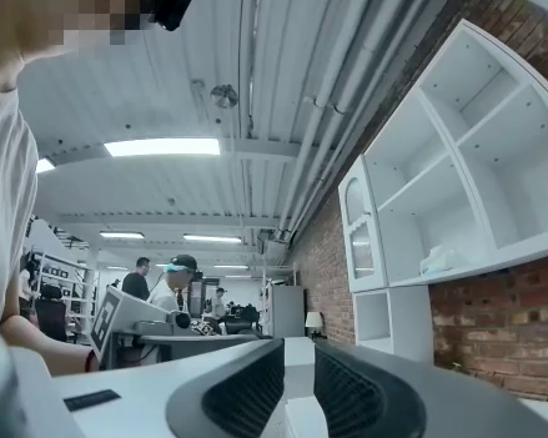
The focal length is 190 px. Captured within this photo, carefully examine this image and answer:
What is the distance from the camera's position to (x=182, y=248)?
4.56m

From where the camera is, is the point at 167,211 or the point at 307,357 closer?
the point at 307,357

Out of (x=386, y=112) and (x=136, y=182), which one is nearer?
(x=386, y=112)

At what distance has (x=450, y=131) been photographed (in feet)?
1.29

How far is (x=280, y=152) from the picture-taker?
207.1 centimetres

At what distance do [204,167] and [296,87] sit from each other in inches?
63.02

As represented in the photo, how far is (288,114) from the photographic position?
1.82 m

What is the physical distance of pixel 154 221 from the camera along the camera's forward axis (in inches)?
147.11

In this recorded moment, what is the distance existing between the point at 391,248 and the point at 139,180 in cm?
346.6

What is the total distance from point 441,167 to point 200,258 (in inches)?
189.25

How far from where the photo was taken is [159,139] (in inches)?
60.39

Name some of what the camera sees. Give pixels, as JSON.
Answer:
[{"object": "ceiling", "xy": [280, 49]}]

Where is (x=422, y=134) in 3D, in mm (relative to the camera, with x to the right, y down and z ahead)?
(645, -410, 677)

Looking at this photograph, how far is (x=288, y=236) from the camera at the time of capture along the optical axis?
12.240 ft

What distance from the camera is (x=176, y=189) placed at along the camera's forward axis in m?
3.02

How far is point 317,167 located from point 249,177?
118.9 centimetres

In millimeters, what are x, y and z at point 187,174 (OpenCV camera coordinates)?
(-1248, -667, 2692)

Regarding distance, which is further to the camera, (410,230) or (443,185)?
(410,230)
